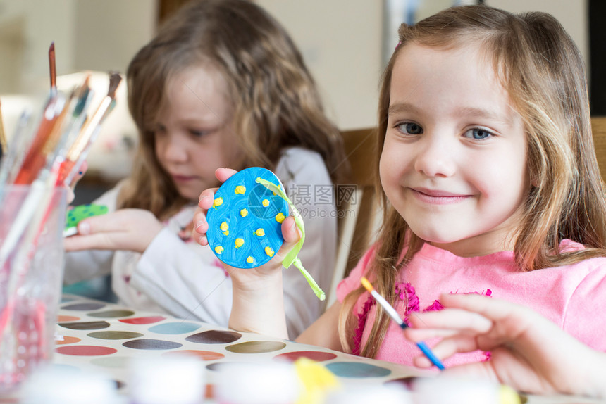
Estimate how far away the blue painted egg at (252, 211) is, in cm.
56.8
